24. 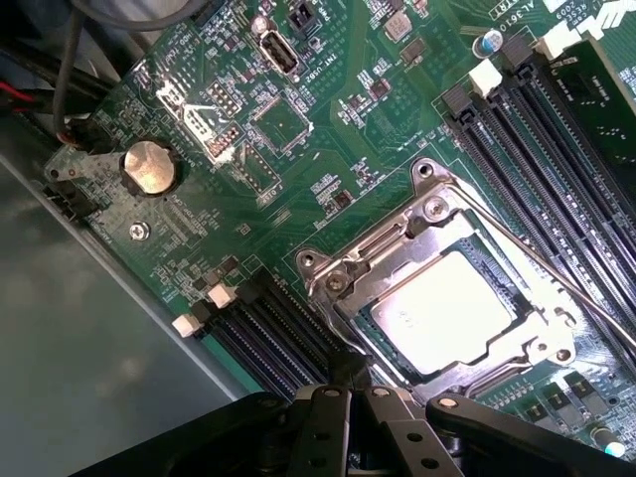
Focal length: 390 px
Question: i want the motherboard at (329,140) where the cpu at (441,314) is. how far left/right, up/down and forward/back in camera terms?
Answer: Right: 43 mm, then down: 65 mm, then forward: 7 mm

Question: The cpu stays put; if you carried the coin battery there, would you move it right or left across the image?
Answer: Right

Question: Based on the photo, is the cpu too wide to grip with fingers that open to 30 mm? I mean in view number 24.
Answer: Yes

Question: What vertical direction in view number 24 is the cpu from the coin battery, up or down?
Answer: Down

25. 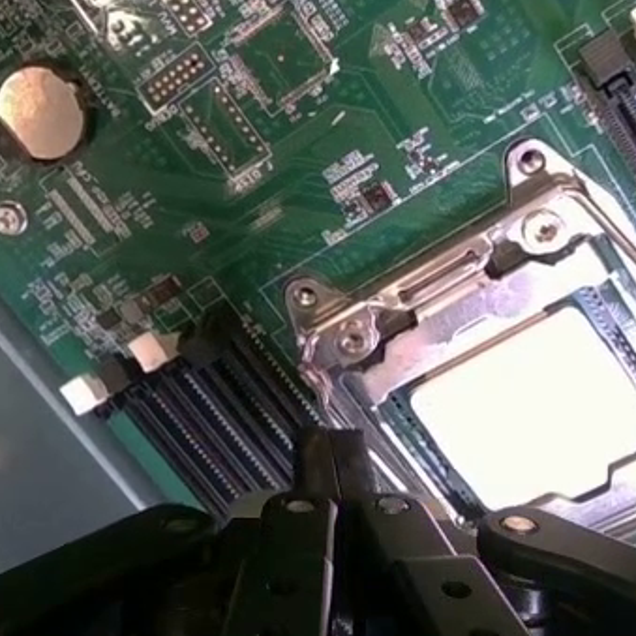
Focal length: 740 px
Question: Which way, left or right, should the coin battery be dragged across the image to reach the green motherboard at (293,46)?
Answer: Right

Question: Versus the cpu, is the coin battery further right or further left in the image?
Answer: Left

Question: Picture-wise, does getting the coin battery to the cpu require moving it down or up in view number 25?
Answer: Down

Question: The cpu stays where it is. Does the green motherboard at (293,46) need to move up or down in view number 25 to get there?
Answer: Down

